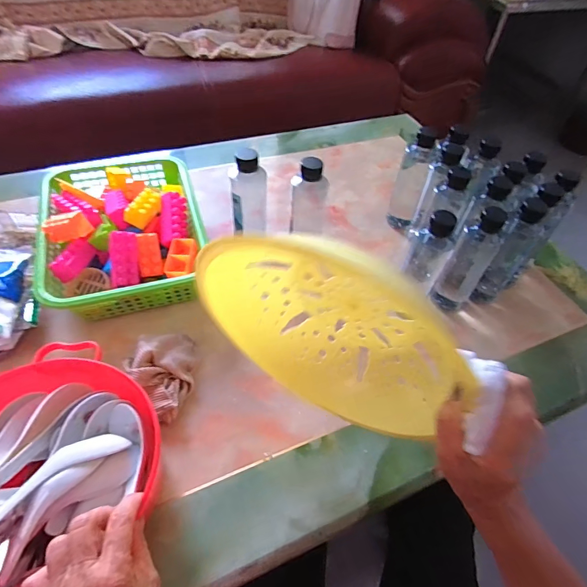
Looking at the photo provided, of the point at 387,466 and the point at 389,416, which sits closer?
the point at 389,416

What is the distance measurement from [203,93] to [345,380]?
1134mm

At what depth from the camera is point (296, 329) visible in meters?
0.420

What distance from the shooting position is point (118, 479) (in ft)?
1.232

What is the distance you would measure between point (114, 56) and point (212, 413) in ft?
4.150

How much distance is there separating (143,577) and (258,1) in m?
1.708

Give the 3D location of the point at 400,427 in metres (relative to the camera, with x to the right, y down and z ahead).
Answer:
(0.107, 0.134, 0.364)

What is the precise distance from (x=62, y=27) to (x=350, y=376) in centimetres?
153.0

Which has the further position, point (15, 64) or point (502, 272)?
point (15, 64)

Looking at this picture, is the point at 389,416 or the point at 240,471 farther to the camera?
the point at 240,471

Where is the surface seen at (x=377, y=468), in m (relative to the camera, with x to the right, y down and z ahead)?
(0.099, 0.208, 0.432)

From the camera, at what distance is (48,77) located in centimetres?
118.8

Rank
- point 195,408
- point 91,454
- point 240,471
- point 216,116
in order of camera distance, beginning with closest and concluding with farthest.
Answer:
point 91,454, point 240,471, point 195,408, point 216,116

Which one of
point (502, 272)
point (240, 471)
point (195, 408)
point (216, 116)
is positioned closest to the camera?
point (240, 471)

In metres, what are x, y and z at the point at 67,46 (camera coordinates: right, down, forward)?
(-0.697, -0.761, 1.259)

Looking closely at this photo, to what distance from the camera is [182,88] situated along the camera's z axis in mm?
1205

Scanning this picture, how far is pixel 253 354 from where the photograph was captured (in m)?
0.427

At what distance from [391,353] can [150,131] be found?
1187 millimetres

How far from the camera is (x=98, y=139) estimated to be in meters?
1.213

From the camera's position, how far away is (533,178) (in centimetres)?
57.6

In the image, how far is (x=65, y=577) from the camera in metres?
0.271

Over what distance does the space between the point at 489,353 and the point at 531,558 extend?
0.322 metres

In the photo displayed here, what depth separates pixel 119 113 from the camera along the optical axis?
3.904 ft
